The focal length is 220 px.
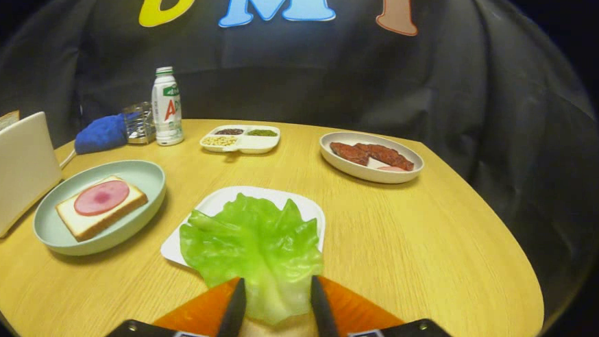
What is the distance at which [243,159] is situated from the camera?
42.2 cm

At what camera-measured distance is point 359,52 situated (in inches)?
24.52

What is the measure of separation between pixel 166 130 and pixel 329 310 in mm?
538

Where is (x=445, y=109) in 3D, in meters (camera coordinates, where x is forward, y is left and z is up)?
(0.588, -0.468, 0.231)

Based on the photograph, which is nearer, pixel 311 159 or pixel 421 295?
pixel 421 295

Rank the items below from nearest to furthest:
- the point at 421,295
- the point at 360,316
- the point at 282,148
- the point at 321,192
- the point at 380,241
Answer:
the point at 360,316 → the point at 421,295 → the point at 380,241 → the point at 321,192 → the point at 282,148

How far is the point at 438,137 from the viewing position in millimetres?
638

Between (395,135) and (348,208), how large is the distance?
0.499 metres

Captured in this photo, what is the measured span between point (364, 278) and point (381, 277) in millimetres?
19

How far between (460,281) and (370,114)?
0.611m

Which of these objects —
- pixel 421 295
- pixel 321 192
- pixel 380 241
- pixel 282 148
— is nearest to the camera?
pixel 421 295

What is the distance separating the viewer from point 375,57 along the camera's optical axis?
61.3 cm

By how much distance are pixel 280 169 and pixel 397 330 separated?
34.4 cm

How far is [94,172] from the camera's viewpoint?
269 millimetres

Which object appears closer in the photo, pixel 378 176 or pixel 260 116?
pixel 378 176

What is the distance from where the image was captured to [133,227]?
18.0cm

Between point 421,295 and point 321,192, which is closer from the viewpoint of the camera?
point 421,295

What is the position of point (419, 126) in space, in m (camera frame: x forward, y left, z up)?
(0.653, -0.392, 0.167)

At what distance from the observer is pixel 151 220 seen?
8.92 inches

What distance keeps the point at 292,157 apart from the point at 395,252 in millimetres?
284

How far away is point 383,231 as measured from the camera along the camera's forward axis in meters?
0.252

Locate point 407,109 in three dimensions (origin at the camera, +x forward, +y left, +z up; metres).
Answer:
(0.641, -0.346, 0.222)

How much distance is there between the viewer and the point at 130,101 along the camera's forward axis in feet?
2.656
